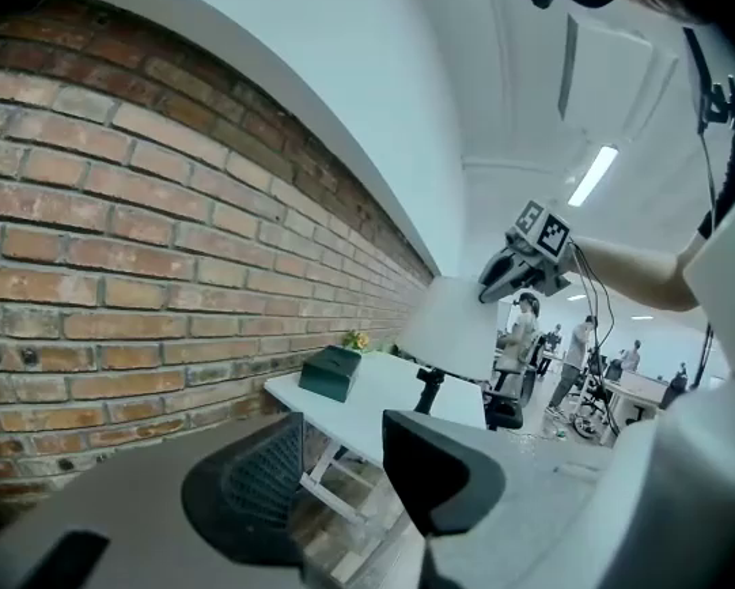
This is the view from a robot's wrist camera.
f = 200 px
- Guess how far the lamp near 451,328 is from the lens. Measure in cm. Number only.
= 37.3
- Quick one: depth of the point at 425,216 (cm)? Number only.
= 110.8
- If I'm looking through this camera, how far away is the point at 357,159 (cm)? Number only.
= 55.3
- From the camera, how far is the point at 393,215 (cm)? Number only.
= 91.5
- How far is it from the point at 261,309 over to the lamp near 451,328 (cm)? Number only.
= 44.7
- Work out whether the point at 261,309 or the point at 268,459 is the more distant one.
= point at 261,309
